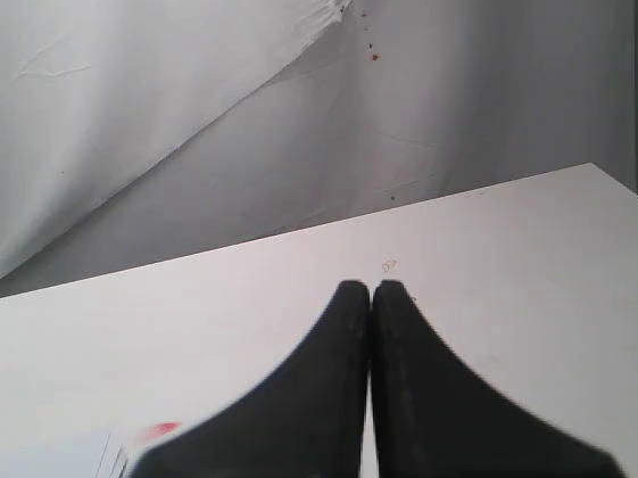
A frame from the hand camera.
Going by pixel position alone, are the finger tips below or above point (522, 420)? Above.
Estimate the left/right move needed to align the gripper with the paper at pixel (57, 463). 218 millimeters left.
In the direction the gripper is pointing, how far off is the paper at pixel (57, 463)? About 213 millimeters.
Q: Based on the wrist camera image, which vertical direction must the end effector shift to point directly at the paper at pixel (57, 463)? Down.
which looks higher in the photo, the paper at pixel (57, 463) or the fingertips The fingertips.
